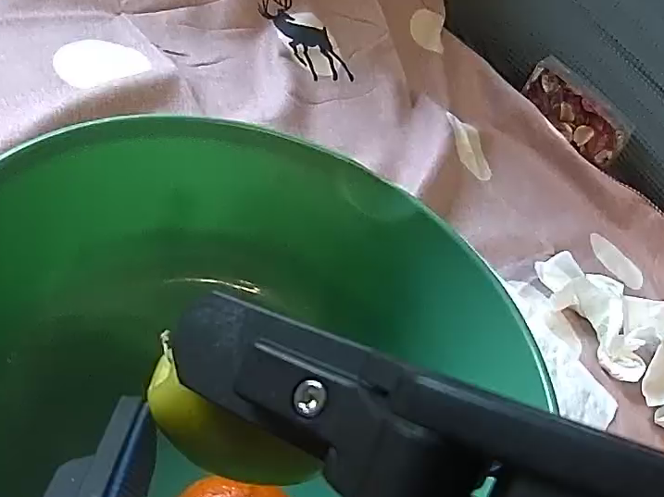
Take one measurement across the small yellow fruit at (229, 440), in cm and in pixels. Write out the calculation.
Physical size ≈ 3.5 cm
Opposite edges: (152, 376), (282, 484)
Size in the image = √((282 - 152)² + (484 - 376)²) = 169 px
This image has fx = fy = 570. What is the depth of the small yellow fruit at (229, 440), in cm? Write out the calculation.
Depth = focal length × physical size / size in the image = 570 × 3.5 / 169 = 11.8 cm
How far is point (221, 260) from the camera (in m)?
0.247
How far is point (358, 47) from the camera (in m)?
0.490
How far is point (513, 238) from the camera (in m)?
0.404
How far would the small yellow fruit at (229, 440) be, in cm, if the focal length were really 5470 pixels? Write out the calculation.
Depth = focal length × physical size / size in the image = 5470 × 3.5 / 169 = 113.3 cm
